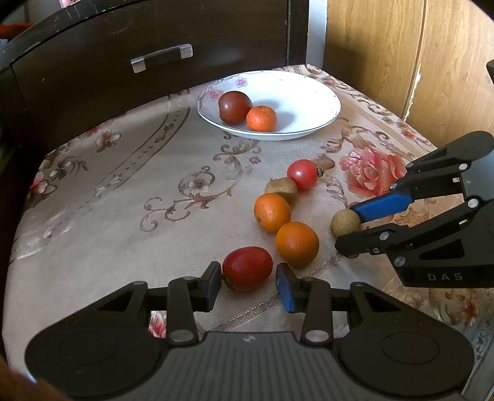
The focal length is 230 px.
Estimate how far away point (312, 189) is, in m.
0.216
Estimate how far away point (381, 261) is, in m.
0.167
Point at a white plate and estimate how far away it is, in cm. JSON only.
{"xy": [312, 93], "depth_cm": 29.3}
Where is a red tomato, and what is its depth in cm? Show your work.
Pixel: (248, 267)
Endpoints: (243, 247), (253, 290)
Size in pixels = √((253 - 243)² + (290 - 247)²) = 44 px
True size ≈ 2.9 cm
Distance from the camera = focal length · true size / size in pixels = 230 · 2.9 / 44 = 15.2 cm
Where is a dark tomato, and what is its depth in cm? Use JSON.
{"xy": [235, 107], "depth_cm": 24.5}
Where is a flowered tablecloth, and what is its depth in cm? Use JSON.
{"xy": [123, 185], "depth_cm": 22.6}
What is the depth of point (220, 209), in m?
0.206
